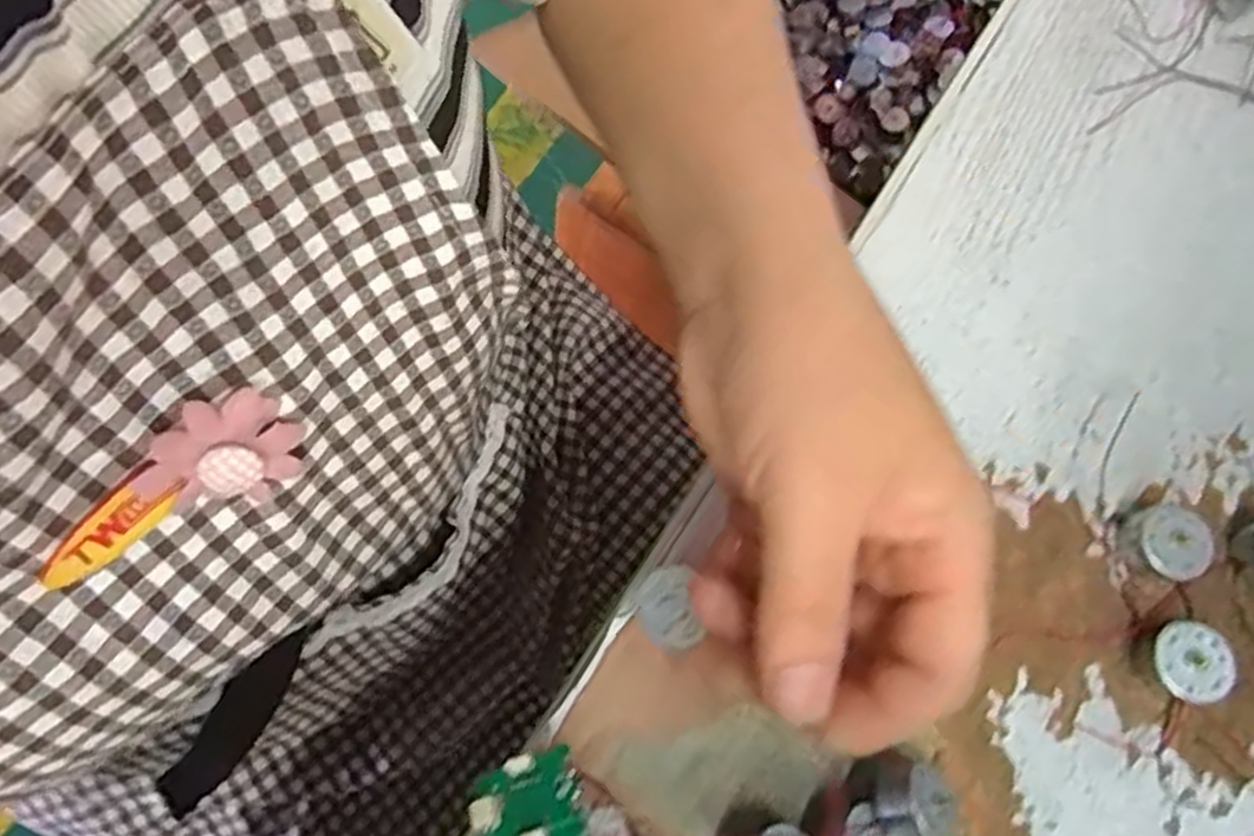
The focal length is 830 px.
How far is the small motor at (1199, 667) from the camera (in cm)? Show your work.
Endpoints: (1151, 662), (1236, 662)
Physical size ≈ 2.6 cm
Size in pixels = 1236 - 1151 = 85 px
Distance from the camera = focal length · physical size / size in pixels = 830 · 2.6 / 85 = 25.4 cm
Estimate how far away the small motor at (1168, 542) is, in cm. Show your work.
Endpoints: (1121, 539), (1215, 539)
Physical size ≈ 3.1 cm
Size in pixels = 1215 - 1121 = 94 px
Distance from the camera = focal length · physical size / size in pixels = 830 · 3.1 / 94 = 27.4 cm
